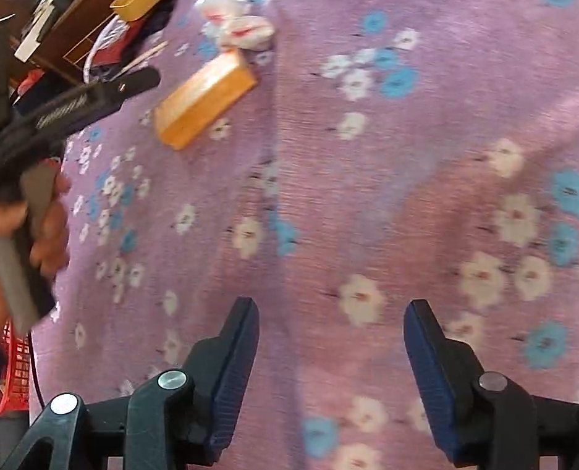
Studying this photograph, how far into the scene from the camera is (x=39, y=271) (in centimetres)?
23.1

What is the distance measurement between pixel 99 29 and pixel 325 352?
1196mm

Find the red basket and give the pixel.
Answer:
(15, 369)

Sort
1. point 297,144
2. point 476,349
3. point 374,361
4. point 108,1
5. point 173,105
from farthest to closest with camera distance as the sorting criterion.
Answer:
1. point 108,1
2. point 173,105
3. point 297,144
4. point 374,361
5. point 476,349

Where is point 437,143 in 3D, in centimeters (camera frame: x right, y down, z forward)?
(8.4, -5.2, 20.1)

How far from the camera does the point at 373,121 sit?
23.2 centimetres

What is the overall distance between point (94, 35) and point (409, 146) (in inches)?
46.55

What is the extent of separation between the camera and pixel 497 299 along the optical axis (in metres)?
0.161

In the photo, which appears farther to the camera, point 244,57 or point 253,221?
point 244,57

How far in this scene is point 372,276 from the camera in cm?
19.8

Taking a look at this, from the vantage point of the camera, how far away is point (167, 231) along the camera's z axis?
31.2 centimetres

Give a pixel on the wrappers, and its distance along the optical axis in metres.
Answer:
(238, 26), 0.304 metres

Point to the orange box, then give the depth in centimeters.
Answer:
(204,100), 31.1 centimeters

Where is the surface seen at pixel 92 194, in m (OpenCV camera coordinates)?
(-0.244, -0.045, 0.423)

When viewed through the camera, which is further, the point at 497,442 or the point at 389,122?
the point at 389,122

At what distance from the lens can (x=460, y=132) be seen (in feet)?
0.638

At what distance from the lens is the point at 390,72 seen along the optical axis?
23.7 centimetres

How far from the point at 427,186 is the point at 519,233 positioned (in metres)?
0.058

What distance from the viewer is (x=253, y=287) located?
243 millimetres

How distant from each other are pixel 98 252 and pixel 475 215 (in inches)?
14.15
